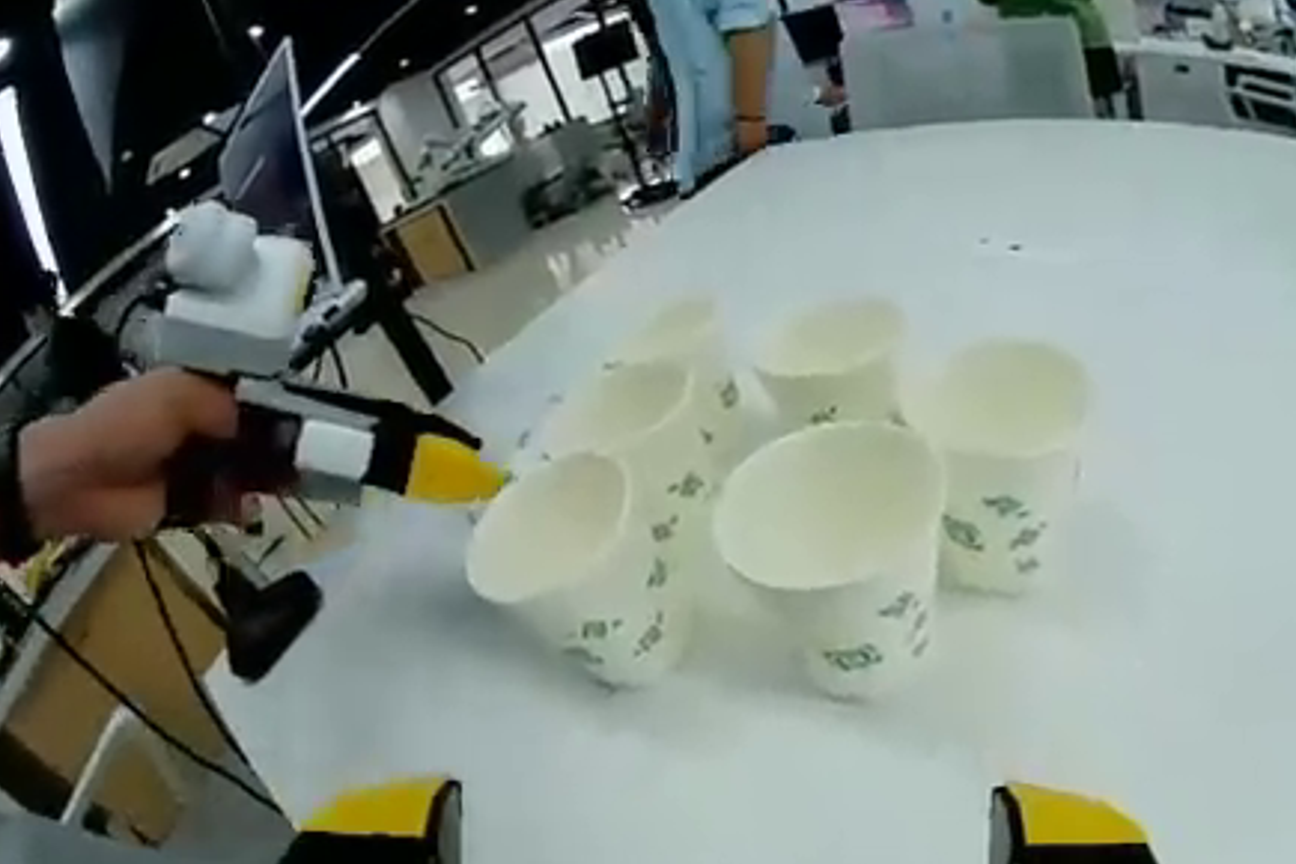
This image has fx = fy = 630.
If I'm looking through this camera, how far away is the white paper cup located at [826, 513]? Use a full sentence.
The distance from the camera to the white paper cup located at [826, 513] is 0.199 meters.
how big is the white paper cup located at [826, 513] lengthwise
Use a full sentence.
The estimate for the length of the white paper cup located at [826, 513] is 0.095 meters.
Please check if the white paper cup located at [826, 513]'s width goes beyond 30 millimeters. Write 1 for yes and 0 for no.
1
